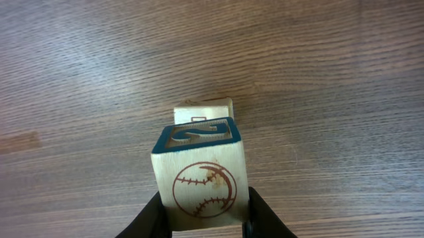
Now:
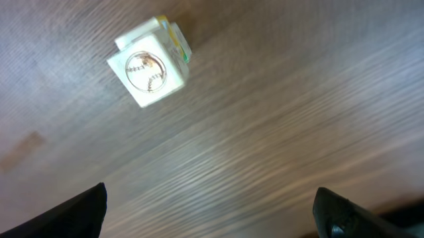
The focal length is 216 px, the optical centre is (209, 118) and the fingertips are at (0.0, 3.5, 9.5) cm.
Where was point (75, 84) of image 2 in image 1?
[102, 108]
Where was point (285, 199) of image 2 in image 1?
out of view
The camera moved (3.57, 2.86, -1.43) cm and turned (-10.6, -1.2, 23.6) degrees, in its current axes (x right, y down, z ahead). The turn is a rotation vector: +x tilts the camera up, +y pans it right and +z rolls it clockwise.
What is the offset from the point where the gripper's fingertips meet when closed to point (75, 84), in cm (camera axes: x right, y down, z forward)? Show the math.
Match in image 1: (102, 108)
Lens distortion: small
With the camera's turn undone = (102, 108) rotated by (10.6, 1.2, -23.6) degrees = (104, 112)
Shift in x = 104 - 75 = 29 px
Pixels from centre = 104 - 209 = -105 px
Depth = (focal length * move right - pixels from centre * move ahead) / shift = (216 * 3.57 - (-105) * (-1.43)) / 29 = (771.12 - 150.15) / 29 = 620.97 / 29 = 21.4 cm
Right of the camera ≈ -13.5 cm
Down from the camera ≈ -3.4 cm
From the fingertips = (right, down, depth) - fingertips = (-13.5, -3.4, 21.4) - (0.0, 3.5, 9.5) = (-13.5, -6.9, 11.9) cm
Between the fingers? no
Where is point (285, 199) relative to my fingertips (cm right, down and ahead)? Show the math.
Match in image 1: out of view, so can't triangulate
Depth ≈ 28.1 cm
Right of the camera ≈ 10.0 cm
Down from the camera ≈ 10.7 cm
From the fingertips = (right, down, depth) - fingertips = (10.0, 10.7, 28.1) - (0.0, 3.5, 9.5) = (10.0, 7.2, 18.6) cm
Between the fingers? no
